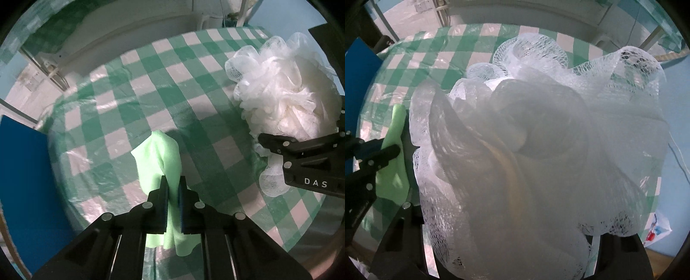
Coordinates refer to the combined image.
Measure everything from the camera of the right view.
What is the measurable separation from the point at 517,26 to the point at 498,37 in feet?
0.145

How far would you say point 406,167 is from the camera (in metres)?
0.115

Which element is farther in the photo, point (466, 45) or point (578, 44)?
point (578, 44)

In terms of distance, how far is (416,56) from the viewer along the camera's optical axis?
0.132 meters

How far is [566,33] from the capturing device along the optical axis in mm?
171

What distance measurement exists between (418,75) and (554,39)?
21.9 cm

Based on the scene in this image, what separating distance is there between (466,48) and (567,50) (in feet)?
0.524

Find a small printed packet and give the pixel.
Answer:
(657,230)

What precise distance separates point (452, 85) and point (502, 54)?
7.8 centimetres

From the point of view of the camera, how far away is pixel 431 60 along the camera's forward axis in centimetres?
13.9

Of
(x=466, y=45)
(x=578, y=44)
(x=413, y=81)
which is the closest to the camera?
(x=413, y=81)

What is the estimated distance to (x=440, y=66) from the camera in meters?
0.142

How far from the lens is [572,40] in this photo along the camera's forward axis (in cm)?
17.4

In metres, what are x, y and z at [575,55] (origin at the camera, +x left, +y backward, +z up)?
(-0.105, -0.170, 0.139)

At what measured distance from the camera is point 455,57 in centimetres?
14.8

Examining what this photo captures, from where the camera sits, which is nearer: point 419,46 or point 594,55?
point 419,46

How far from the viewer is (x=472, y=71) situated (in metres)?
0.146

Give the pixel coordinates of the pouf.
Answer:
(539, 150)

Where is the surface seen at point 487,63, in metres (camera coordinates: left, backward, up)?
(0.032, -0.150, 0.099)
